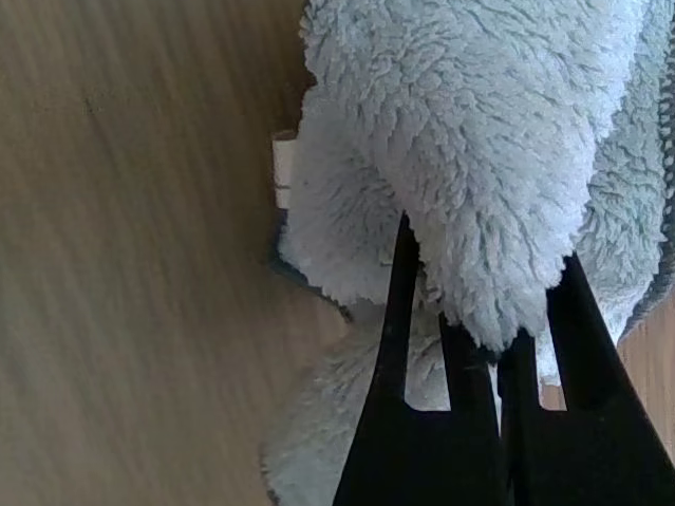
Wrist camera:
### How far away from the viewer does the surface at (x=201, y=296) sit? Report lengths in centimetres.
around 20.5 cm

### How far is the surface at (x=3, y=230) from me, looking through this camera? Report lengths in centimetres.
around 17.6 cm

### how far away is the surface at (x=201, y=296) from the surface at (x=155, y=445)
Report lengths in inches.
around 1.9 in

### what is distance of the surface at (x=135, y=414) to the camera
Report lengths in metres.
around 0.207 m

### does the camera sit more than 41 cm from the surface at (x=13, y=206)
no

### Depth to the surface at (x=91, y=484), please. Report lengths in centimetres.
around 20.9 cm

